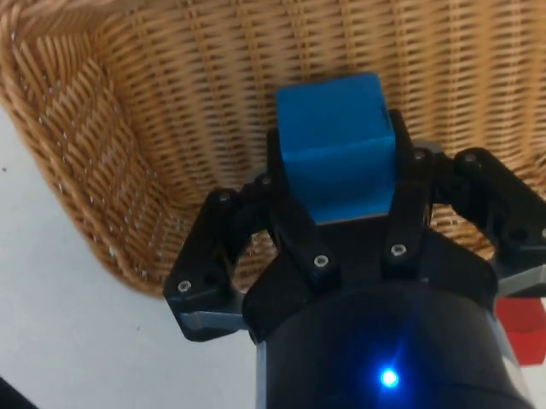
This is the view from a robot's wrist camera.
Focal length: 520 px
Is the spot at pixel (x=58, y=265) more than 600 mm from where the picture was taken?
Nope.

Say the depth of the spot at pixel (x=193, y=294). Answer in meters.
0.149 m from the camera.

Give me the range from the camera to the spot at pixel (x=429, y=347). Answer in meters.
Around 0.106 m.

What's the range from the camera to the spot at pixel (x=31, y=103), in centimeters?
I'd say 23.6 cm.

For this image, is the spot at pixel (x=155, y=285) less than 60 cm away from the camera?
Yep.

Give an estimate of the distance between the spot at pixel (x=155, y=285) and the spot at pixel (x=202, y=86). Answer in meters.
They're about 0.121 m apart.

